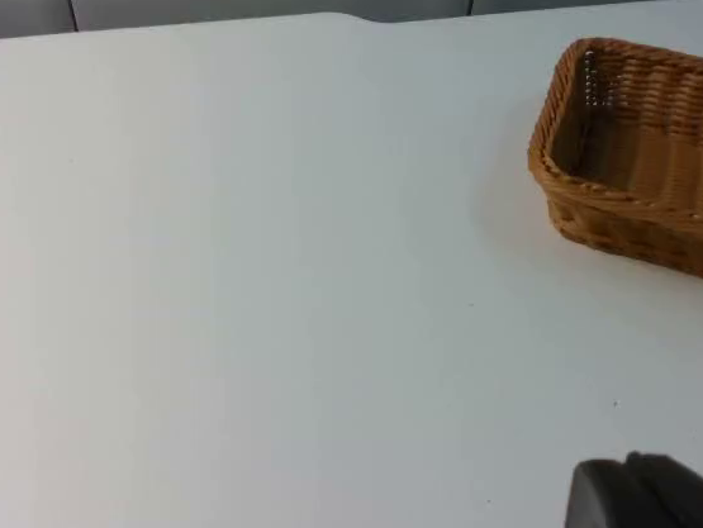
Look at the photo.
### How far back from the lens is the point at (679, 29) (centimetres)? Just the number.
75.2

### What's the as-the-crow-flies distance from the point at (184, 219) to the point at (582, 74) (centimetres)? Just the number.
32.7

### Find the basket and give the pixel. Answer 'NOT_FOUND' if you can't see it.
(642, 151)

